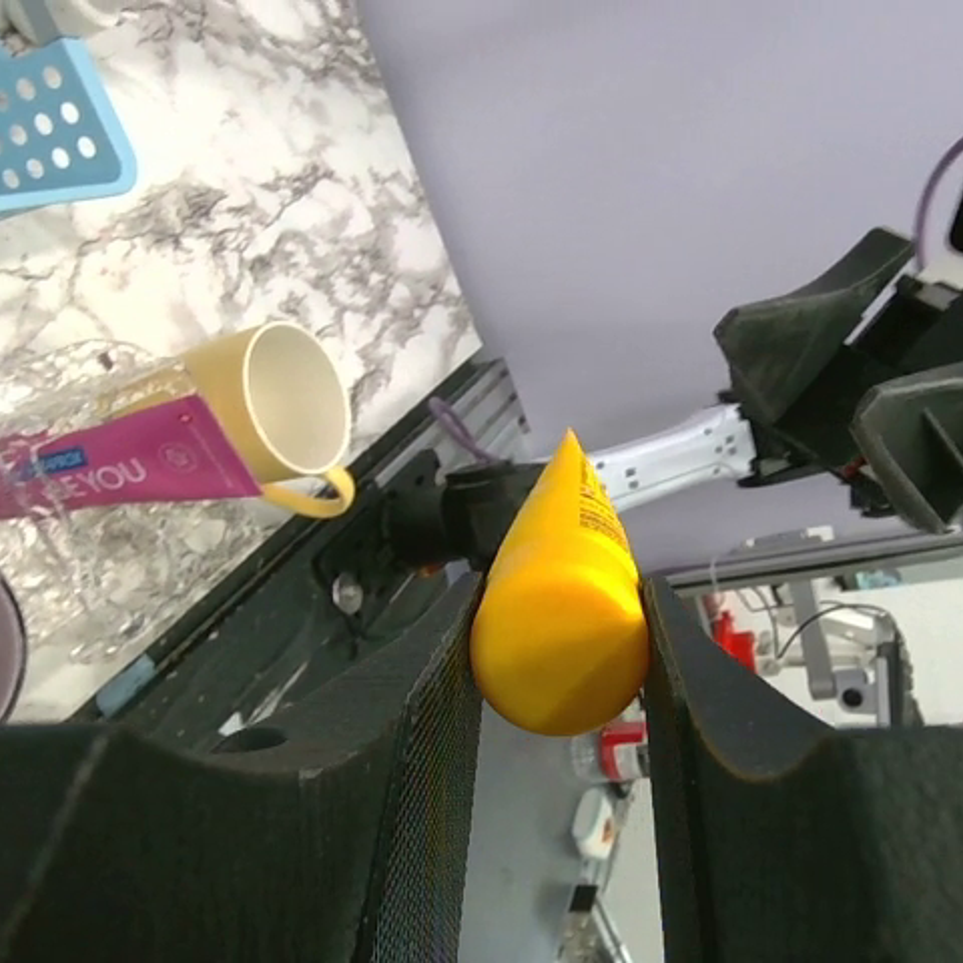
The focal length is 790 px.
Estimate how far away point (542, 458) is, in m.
0.936
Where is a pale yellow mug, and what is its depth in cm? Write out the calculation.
Location: (269, 382)
Edges: (236, 334), (348, 507)
Apparent span = √((348 - 236)² + (507 - 334)²) = 206 px
True span ≈ 11.5 cm
Distance from the camera = focal length · true span / apparent span = 790 · 11.5 / 206 = 44.1 cm
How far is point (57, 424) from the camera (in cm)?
30.3
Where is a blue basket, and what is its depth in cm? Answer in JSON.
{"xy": [39, 139], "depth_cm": 35.5}
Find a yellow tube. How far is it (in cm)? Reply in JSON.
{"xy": [560, 626], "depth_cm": 11.6}
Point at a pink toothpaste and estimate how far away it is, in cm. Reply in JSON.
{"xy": [167, 452], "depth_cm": 29.4}
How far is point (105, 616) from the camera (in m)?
0.399
